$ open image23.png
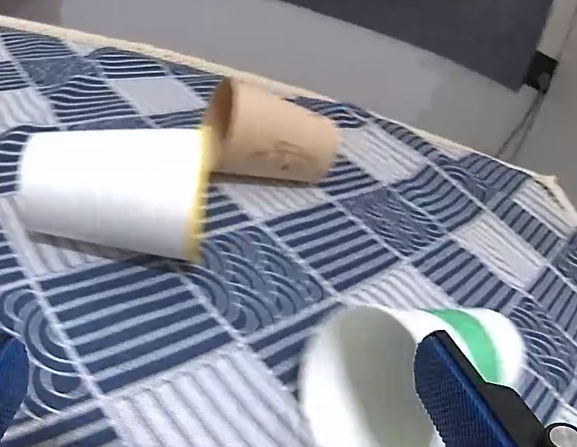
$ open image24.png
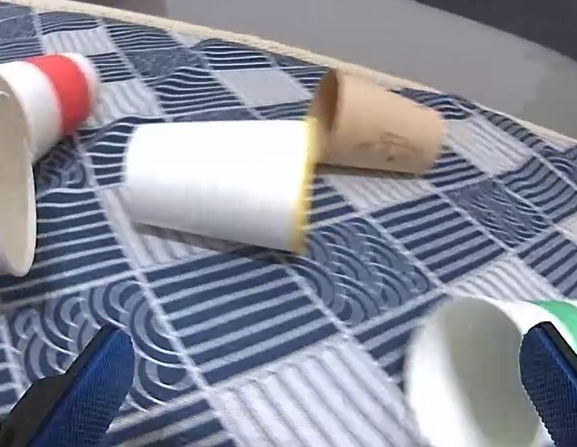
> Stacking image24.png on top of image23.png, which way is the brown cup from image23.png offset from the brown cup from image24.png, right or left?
left
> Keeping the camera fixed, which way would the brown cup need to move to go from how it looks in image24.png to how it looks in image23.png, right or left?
left
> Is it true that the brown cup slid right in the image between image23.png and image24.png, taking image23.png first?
yes
